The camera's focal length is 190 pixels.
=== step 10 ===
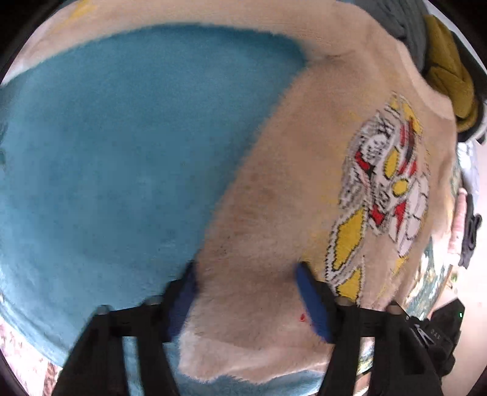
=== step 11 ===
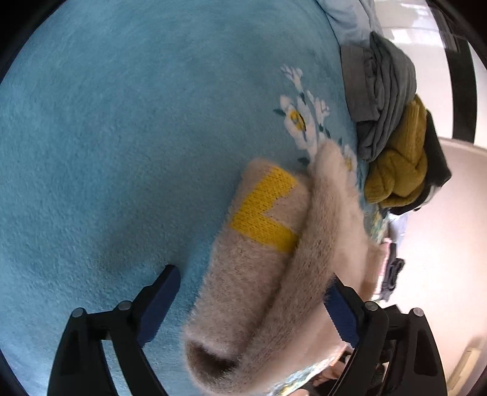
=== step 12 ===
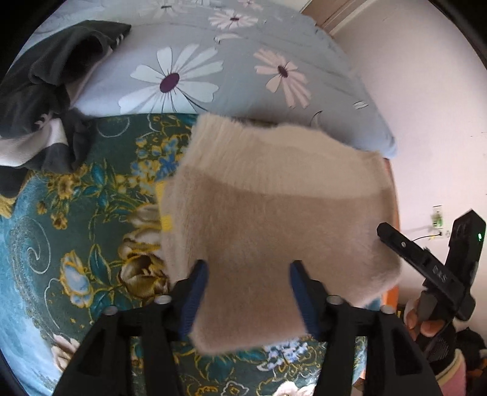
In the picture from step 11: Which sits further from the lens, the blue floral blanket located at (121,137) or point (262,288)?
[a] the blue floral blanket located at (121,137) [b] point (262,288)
[b] point (262,288)

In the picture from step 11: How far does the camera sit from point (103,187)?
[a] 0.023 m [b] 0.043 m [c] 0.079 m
[c] 0.079 m

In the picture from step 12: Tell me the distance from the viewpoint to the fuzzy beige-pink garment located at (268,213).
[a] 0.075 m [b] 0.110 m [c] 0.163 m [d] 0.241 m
[c] 0.163 m

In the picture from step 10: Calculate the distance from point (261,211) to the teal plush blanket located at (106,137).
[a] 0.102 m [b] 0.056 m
[a] 0.102 m

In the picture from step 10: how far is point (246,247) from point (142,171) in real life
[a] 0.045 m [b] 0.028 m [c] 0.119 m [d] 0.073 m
[d] 0.073 m

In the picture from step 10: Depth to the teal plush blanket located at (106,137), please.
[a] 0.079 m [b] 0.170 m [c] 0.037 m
[a] 0.079 m

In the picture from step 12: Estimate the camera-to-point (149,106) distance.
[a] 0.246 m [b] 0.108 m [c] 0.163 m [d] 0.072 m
[a] 0.246 m

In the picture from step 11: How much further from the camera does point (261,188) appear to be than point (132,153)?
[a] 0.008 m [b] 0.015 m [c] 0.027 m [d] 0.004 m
[c] 0.027 m

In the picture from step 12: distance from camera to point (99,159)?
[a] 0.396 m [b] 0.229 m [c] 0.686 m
[b] 0.229 m

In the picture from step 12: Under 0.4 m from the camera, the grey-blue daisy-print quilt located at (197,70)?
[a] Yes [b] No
[a] Yes

